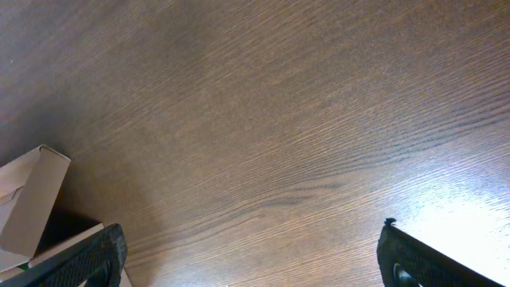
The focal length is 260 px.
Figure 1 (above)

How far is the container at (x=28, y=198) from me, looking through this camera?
approximately 29.3 centimeters
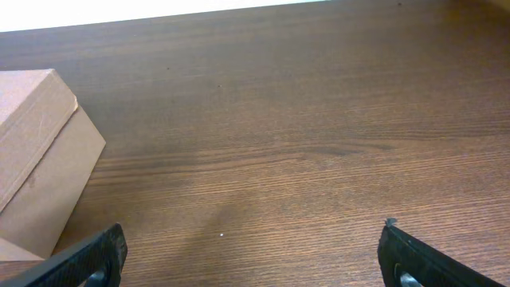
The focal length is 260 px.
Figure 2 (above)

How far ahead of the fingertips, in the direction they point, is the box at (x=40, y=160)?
approximately 11.1 centimeters
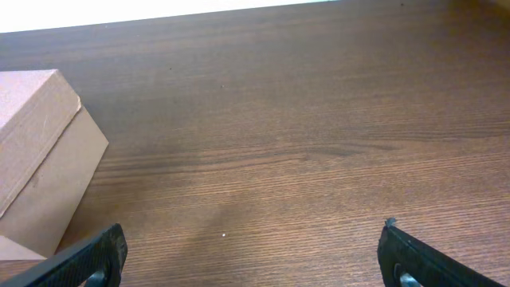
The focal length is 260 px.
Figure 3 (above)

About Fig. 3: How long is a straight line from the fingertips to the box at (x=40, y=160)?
approximately 20.6 centimeters
